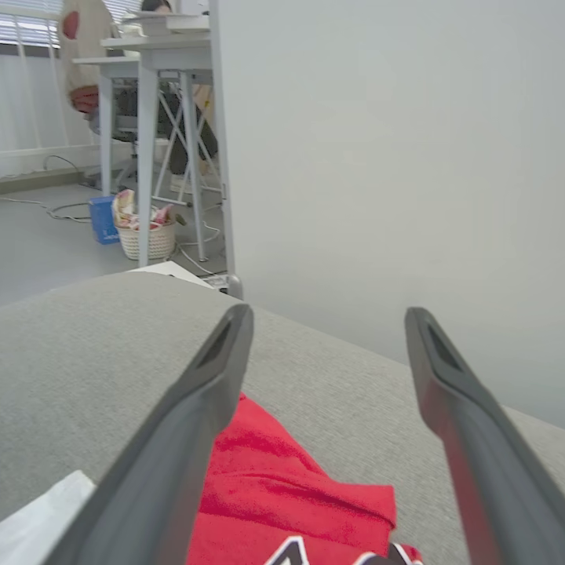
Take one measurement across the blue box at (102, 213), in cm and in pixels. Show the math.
Actual span: about 21.8 cm
Endpoints: (100, 197), (107, 244)
Apparent span = sqrt((107 - 100)^2 + (244 - 197)^2) = 48 px
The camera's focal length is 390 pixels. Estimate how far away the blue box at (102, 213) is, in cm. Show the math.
Depth = focal length * actual span / apparent span = 390 * 21.8 / 48 = 177.1 cm
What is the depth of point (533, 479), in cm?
6.1
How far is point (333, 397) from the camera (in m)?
0.371
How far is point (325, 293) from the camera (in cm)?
74.6
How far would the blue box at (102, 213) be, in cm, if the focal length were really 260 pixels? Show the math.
Depth = focal length * actual span / apparent span = 260 * 21.8 / 48 = 118.1 cm
